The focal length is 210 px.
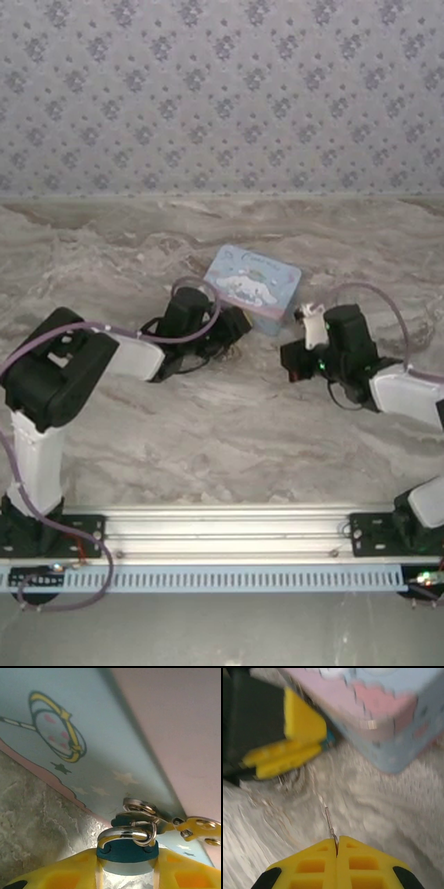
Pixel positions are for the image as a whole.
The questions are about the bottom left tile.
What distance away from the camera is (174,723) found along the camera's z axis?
40 mm

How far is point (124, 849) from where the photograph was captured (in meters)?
0.083

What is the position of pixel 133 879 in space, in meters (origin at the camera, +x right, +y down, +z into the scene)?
(0.018, 0.078, 0.154)

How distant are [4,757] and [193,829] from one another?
0.071m

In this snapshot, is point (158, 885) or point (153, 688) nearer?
point (153, 688)

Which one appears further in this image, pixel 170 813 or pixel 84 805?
pixel 84 805

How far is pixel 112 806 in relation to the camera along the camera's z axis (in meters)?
0.090

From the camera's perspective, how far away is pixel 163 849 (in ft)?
0.279

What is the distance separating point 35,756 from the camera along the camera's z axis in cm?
7.1

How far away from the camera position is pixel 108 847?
0.280ft

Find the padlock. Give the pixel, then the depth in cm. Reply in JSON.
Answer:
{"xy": [127, 851], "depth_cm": 8.3}

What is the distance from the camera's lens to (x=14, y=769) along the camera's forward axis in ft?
0.253

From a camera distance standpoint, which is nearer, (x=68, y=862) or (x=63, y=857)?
(x=68, y=862)

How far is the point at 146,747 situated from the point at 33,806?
2.21 inches

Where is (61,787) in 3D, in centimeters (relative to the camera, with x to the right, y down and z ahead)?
(-2.0, 0.4, 8.8)

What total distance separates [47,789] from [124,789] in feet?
0.119

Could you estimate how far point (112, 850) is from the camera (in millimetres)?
83

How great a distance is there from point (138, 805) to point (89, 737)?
0.106 ft
